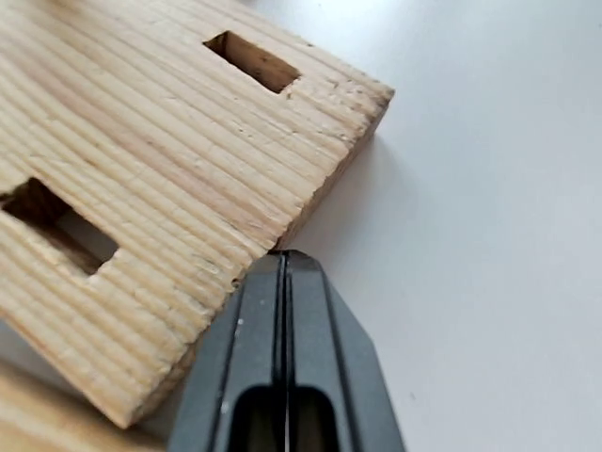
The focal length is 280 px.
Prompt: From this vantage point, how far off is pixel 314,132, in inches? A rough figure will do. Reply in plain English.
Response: Pixel 314,132 appears at a camera distance of 4 in.

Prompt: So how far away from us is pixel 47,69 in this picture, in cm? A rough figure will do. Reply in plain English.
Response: The camera sees pixel 47,69 at a depth of 10 cm.

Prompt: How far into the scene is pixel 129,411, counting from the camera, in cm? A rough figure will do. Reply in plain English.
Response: Seen from the camera, pixel 129,411 lies at a depth of 7 cm.

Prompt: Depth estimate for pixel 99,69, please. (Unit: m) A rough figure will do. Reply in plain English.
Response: Pixel 99,69 lies at roughly 0.10 m from the camera.

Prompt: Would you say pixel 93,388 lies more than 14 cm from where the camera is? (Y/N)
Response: N.

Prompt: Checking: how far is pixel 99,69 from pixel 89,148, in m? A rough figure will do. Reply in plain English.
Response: The straight-line distance between pixel 99,69 and pixel 89,148 is 0.03 m.

